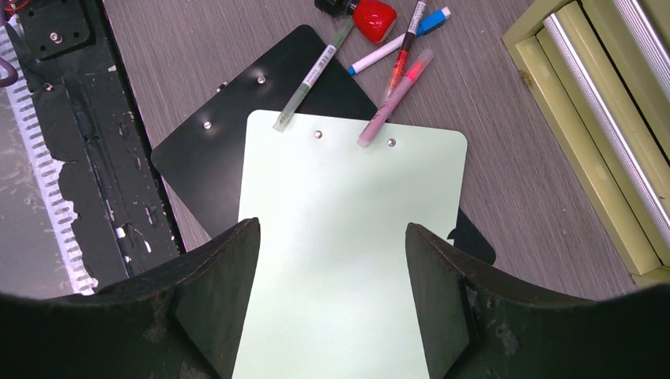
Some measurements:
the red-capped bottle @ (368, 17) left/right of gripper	right
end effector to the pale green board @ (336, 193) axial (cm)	13.4
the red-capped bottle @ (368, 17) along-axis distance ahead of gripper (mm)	250
